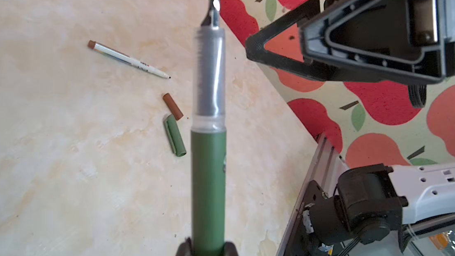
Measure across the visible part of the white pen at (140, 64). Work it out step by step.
Physical size ≈ 13.1 cm
Opposite edges: (88, 42), (170, 77)
Size in pixels = sqrt((170 - 88)^2 + (77 - 42)^2) = 89 px
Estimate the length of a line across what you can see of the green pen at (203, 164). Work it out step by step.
Physical size ≈ 1.1 cm
Opposite edges: (191, 164), (225, 164)
Size in pixels = 225 - 191 = 34 px
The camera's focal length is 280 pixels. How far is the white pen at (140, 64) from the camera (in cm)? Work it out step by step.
Depth = focal length * physical size / size in pixels = 280 * 13.1 / 89 = 41.2 cm
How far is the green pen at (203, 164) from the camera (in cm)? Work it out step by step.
Depth = focal length * physical size / size in pixels = 280 * 1.1 / 34 = 9.1 cm
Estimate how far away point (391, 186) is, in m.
0.39
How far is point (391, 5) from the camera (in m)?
0.16
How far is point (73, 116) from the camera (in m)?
0.31
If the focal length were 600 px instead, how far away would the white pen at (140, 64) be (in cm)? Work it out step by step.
Depth = focal length * physical size / size in pixels = 600 * 13.1 / 89 = 88.3 cm
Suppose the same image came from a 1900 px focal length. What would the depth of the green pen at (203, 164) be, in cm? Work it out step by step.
Depth = focal length * physical size / size in pixels = 1900 * 1.1 / 34 = 61.5 cm
